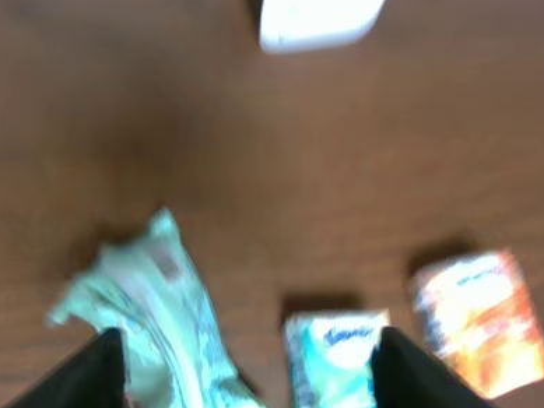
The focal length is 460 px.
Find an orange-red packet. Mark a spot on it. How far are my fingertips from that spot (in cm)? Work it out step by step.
Where the fingertips would meet: at (242, 354), depth ≈ 9.5 cm
Orange-red packet: at (484, 337), depth ≈ 25.2 cm
Forward = object depth - fingertip depth = 25.2 - 9.5 = 15.7 cm
Right of the fingertips ≈ 13.3 cm
Down from the fingertips ≈ 4.7 cm
Total distance = √(forward² + right² + down²) = √(15.7² + 13.3² + 4.7²) = 21.1 cm
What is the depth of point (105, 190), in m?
0.267
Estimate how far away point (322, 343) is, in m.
0.231
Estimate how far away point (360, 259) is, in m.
0.283
